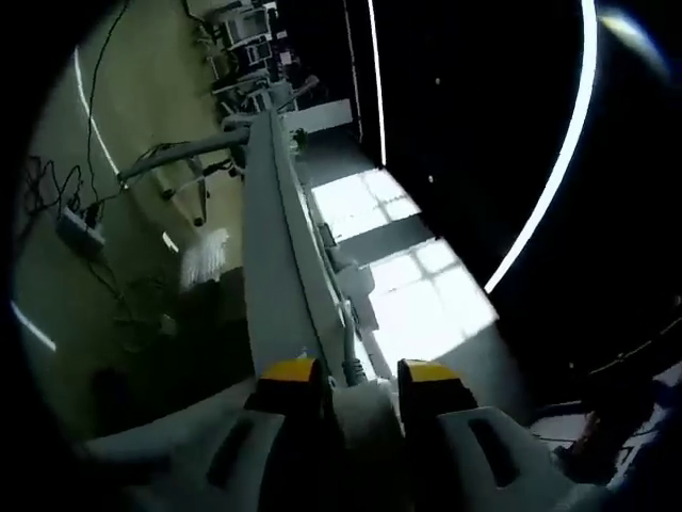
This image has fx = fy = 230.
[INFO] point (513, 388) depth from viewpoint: 2.2 m
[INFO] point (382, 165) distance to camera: 5.0 m
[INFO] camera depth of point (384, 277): 3.5 m
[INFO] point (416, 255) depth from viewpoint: 3.6 m
